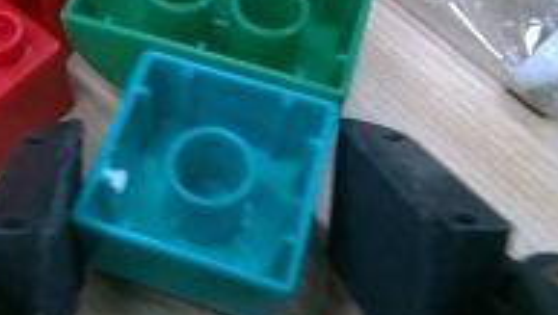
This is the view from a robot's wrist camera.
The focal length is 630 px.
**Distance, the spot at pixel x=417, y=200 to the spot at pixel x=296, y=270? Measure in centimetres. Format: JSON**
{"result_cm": 1.6}

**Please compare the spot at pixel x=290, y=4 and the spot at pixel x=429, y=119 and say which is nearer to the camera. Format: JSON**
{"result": "spot at pixel x=290, y=4"}

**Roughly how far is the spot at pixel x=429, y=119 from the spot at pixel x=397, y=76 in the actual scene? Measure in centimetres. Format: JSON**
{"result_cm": 1.1}

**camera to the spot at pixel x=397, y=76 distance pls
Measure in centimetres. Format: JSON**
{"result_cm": 13.3}

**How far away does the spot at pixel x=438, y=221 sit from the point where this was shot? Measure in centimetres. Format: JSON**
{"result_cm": 7.2}

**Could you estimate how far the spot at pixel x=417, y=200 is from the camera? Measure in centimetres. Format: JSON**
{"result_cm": 7.5}

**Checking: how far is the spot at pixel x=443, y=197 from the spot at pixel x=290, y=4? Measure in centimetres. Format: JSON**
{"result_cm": 3.7}

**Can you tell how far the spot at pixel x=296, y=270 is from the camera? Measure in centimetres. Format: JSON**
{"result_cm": 7.5}

